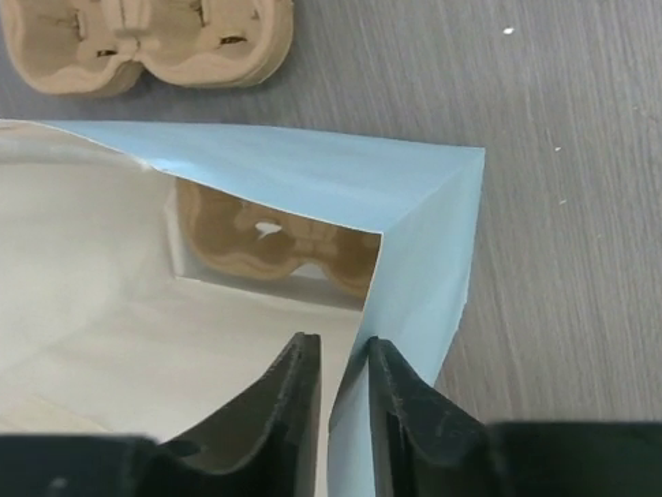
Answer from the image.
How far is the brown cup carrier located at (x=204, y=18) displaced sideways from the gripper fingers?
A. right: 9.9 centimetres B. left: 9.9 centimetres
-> B
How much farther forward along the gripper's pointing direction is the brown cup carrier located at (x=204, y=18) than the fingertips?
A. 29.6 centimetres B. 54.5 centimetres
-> A
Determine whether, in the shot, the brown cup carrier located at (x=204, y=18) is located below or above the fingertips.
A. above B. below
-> A
